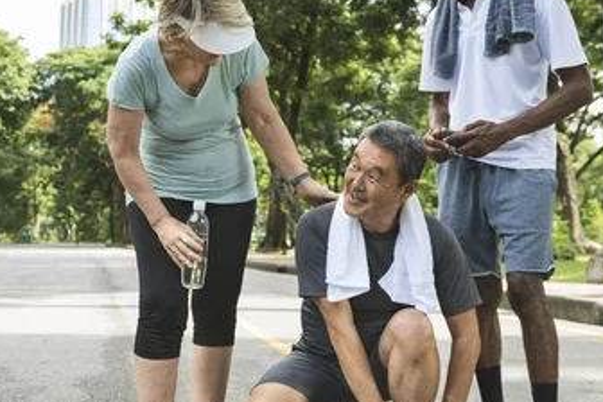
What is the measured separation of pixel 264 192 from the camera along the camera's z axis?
4739cm

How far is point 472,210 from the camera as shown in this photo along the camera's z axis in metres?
3.75

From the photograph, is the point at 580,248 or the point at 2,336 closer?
the point at 2,336

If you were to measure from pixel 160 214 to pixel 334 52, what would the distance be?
70.5 ft

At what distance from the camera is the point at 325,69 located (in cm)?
2573

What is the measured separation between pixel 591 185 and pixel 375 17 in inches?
1617

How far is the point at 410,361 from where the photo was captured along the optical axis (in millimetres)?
3194

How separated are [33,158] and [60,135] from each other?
9043 mm

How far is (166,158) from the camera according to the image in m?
3.52

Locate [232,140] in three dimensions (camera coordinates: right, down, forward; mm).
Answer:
(-268, -233, 3629)

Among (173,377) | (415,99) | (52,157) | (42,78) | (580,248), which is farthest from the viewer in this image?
(52,157)

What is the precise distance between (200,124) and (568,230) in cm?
2272

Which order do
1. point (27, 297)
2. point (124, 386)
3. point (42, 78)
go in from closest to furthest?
point (124, 386)
point (27, 297)
point (42, 78)

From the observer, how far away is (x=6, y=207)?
69332mm

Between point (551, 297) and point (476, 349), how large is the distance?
776 cm

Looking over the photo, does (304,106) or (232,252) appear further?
(304,106)

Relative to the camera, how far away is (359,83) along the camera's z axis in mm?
27464

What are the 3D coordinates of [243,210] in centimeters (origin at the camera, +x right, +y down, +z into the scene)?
(-22, 4, 362)

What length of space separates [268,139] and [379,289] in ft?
2.77

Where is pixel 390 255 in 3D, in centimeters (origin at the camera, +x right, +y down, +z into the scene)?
(32, 19, 339)

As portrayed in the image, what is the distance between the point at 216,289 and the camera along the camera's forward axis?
3597 millimetres

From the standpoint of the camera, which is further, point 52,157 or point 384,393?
point 52,157

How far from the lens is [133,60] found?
10.8ft
